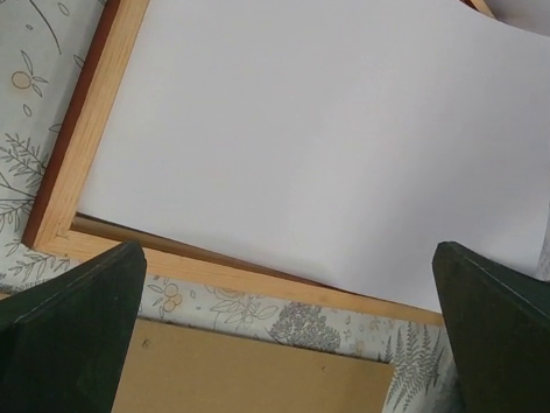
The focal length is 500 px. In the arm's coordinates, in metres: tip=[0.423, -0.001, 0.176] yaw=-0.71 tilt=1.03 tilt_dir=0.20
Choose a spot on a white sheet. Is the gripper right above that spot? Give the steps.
White sheet: at (325, 142)
Going straight down, the gripper lands at: (86, 194)
Gap right in the image ≈ 0.198 m
Gap up in the image ≈ 0.018 m
Image right, in the arm's axes = (cos(yaw), sin(yaw)) = (cos(-0.71), sin(-0.71)) = (0.758, -0.652)
Image up, in the arm's axes = (-sin(yaw), cos(yaw)) = (0.652, 0.758)
Move = gap right * image right + gap up * image up = 0.198 * (0.758, -0.652) + 0.018 * (0.652, 0.758) = (0.162, -0.115) m
Target = tip + move = (0.423, -0.001) + (0.162, -0.115) = (0.585, -0.116) m
Length of the move = sqrt(0.162^2 + (-0.115)^2) = 0.199 m
Lined up (within 0.02 m)? 0.199 >= 0.02, so no
